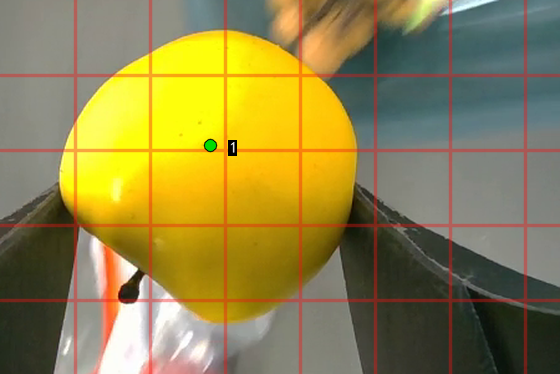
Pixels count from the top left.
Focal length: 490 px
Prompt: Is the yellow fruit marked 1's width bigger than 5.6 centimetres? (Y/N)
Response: Y

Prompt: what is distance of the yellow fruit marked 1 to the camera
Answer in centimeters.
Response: 10.7

